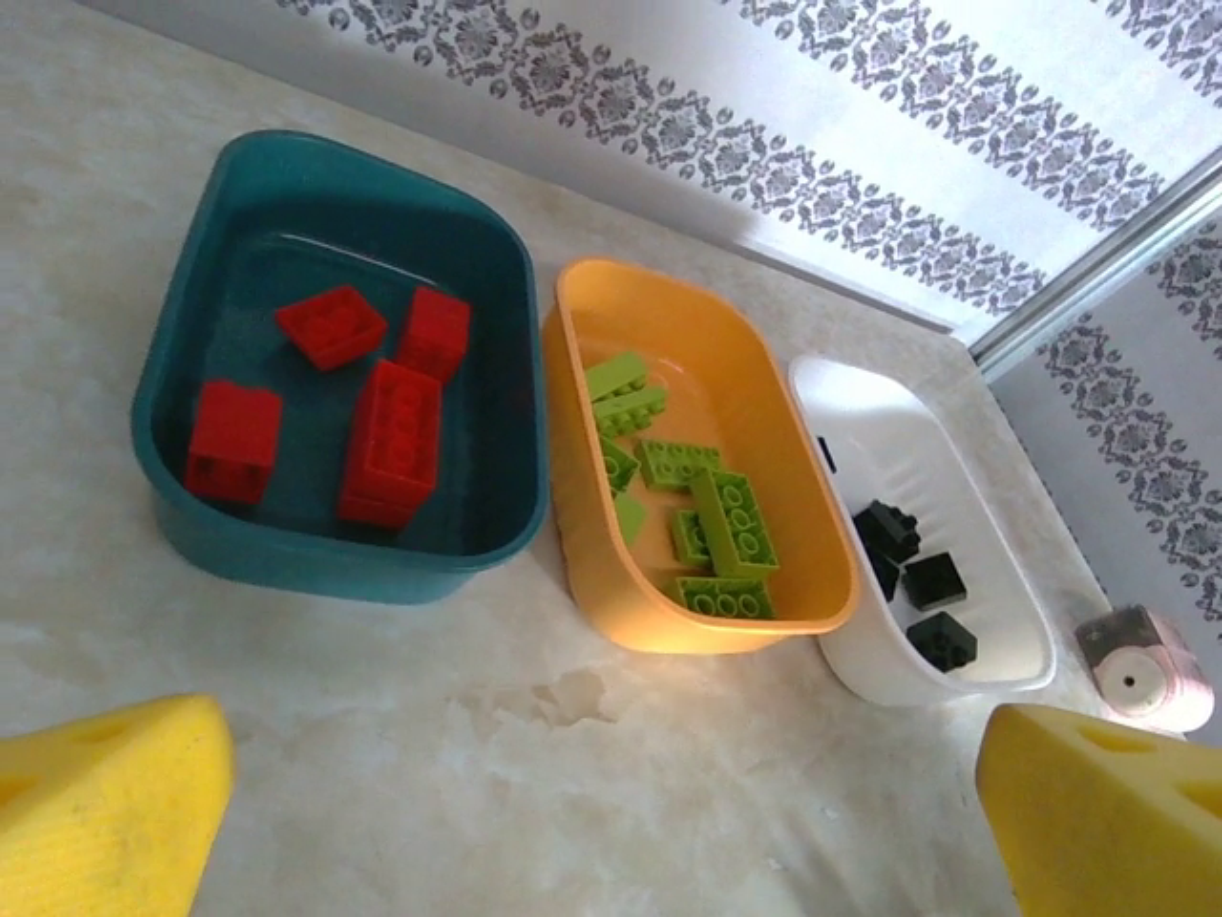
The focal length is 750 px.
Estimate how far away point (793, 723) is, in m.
0.42
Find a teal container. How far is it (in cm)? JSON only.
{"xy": [289, 161], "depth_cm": 38.8}
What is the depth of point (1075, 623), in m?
0.64
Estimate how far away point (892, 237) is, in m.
0.76
